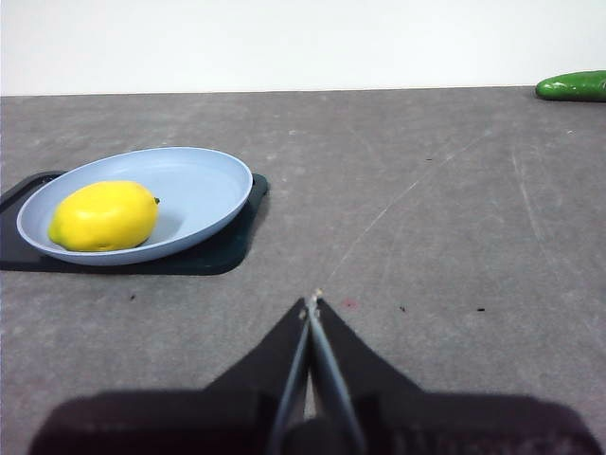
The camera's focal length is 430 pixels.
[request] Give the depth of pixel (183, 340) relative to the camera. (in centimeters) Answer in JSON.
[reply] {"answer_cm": 27.7}
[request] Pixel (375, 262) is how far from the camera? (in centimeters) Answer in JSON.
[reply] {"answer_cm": 33.5}
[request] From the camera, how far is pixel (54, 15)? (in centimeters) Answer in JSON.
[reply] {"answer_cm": 70.2}
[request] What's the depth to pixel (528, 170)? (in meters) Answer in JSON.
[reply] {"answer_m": 0.451}
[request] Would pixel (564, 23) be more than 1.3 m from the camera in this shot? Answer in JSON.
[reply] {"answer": false}
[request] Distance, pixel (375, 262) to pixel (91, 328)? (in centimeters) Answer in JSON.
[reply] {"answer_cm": 20.8}
